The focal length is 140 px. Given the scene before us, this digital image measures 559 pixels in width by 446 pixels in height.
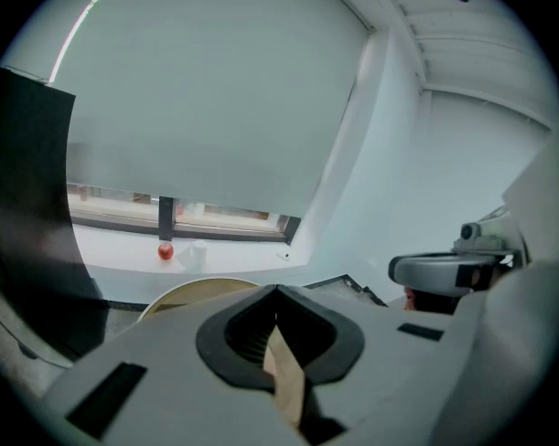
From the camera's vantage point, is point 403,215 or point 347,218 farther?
point 403,215

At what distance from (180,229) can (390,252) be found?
2.002 m

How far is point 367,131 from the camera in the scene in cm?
68.4

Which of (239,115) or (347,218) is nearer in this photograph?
(239,115)

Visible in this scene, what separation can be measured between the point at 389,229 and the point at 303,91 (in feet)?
5.271

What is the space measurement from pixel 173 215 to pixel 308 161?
87.3 cm

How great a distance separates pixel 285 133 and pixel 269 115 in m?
0.132

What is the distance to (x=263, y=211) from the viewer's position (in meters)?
0.841

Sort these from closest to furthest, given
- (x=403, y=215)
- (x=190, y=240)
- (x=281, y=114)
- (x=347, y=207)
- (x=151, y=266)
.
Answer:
(x=151, y=266), (x=281, y=114), (x=190, y=240), (x=347, y=207), (x=403, y=215)

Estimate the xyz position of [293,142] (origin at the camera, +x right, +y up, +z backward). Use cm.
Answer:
(8.0, 46.0, -71.3)

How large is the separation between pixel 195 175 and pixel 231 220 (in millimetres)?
568

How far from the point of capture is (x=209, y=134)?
1.676ft

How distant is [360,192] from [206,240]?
113.7 centimetres

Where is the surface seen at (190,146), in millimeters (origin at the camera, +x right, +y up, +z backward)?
(-390, 336, -496)

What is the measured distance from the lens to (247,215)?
49.88 inches

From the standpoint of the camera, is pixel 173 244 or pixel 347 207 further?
pixel 347 207

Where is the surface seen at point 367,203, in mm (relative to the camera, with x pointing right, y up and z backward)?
(740, 162, -1048)

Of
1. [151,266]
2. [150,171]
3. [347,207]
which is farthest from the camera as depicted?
[347,207]

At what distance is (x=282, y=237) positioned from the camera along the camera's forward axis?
3.856ft

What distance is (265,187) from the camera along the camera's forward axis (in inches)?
30.40

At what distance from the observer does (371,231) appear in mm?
1403

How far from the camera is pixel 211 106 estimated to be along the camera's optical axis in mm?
451

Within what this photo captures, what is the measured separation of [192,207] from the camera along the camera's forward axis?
99.8 centimetres
